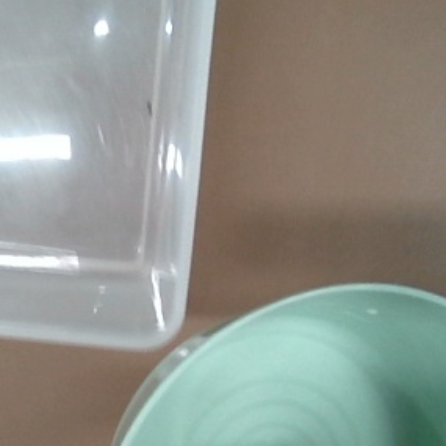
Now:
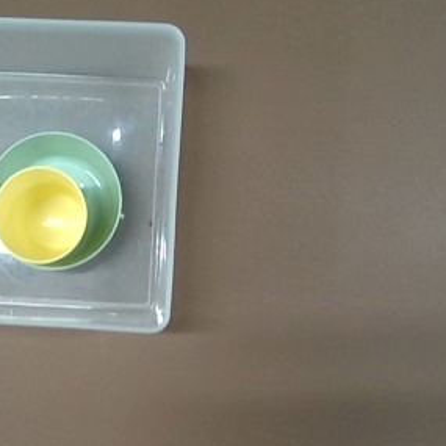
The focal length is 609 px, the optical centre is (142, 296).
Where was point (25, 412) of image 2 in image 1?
out of view
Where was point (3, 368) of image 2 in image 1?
out of view
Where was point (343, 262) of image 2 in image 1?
out of view
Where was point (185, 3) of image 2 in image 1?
out of view
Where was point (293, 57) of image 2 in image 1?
out of view
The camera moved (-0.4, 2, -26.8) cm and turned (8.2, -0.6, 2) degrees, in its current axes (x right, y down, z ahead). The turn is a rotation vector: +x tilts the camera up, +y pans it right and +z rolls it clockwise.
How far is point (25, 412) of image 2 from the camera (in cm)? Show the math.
In image 1: out of view, so can't triangulate
Depth: about 57.7 cm
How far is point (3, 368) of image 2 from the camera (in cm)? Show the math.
In image 1: out of view, so can't triangulate
Depth: about 57.6 cm
